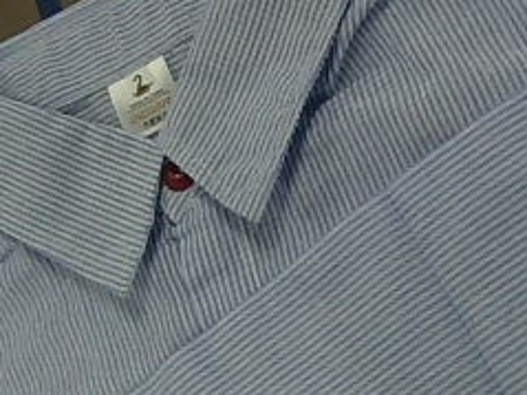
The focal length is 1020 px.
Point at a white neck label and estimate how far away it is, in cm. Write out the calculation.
Pixel: (135, 89)
Edge pixels: (119, 118), (174, 85)
Size in pixels = √((174 - 119)² + (118 - 85)²) = 64 px
Actual size ≈ 2.4 cm
Depth = focal length · actual size / size in pixels = 1020 · 2.4 / 64 = 38.2 cm
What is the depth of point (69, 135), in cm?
37.7
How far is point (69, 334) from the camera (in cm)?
37.5
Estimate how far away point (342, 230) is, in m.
0.334
